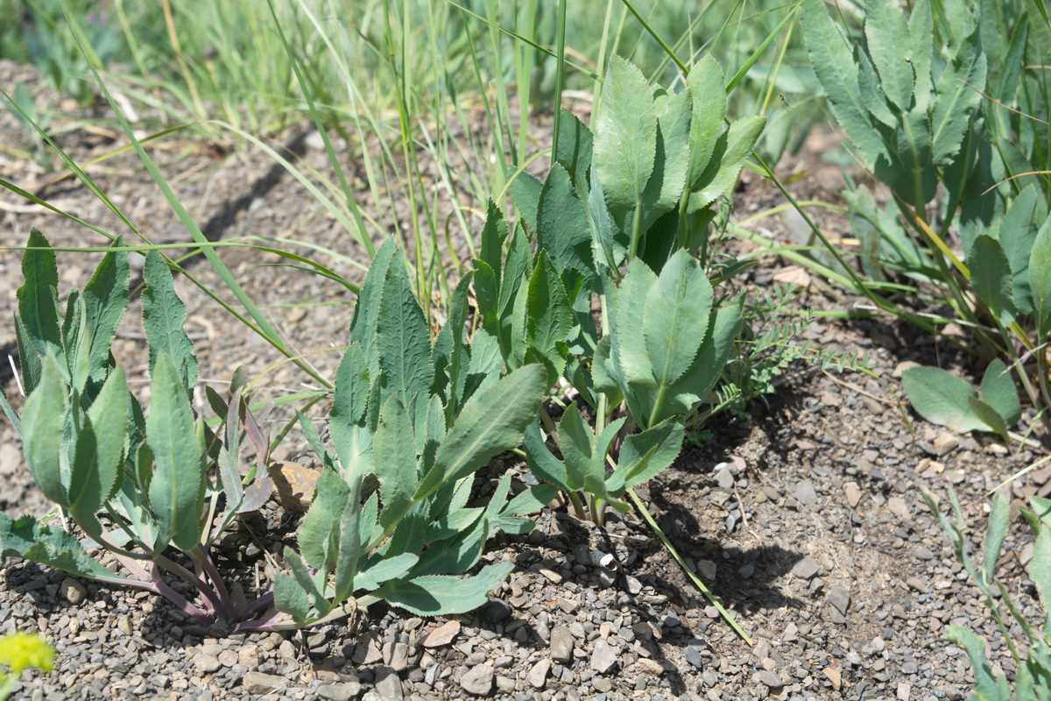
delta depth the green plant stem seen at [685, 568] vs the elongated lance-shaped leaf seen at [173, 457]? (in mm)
around 108 millimeters
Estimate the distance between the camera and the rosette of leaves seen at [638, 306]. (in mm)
around 533 millimeters
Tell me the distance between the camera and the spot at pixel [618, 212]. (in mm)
around 565 millimeters
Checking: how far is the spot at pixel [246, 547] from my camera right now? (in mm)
around 594 millimeters
